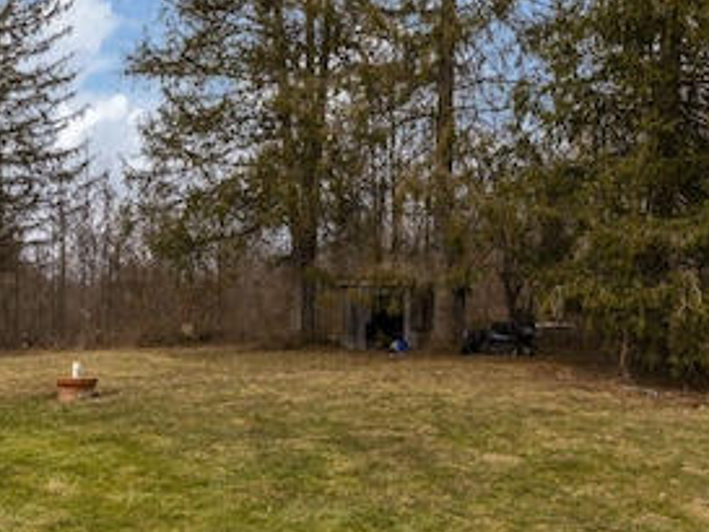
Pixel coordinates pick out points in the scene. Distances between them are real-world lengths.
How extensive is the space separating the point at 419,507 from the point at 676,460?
8.45 ft

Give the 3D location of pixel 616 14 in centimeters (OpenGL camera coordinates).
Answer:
(314, 301, -1016)

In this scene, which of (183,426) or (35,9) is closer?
(183,426)

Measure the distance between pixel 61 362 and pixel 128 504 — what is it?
9.97 metres

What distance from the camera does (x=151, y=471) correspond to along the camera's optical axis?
4.84 meters

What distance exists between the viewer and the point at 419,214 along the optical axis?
1310 cm

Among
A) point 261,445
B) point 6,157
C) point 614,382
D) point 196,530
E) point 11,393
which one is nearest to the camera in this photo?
point 196,530

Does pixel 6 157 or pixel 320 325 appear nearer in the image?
pixel 320 325

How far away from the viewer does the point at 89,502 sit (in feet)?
13.3

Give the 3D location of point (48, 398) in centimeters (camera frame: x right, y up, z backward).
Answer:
(-357, -154, -811)

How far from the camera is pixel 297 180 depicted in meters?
14.1

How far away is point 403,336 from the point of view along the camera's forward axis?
14.5m

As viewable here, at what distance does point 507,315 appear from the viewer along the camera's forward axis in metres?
16.4

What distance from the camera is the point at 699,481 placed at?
17.2 feet

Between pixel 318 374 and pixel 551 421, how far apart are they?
14.0 ft

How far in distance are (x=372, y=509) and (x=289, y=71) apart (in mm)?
11669

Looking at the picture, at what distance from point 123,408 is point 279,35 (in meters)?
9.37

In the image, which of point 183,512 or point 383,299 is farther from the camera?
point 383,299

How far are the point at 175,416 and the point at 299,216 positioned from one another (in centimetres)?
775

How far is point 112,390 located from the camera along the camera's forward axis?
348 inches

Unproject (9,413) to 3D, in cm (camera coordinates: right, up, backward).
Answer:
(-348, -149, -696)

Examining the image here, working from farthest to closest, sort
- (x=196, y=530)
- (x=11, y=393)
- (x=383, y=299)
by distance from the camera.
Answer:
(x=383, y=299)
(x=11, y=393)
(x=196, y=530)

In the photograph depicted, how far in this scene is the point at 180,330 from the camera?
58.2 feet
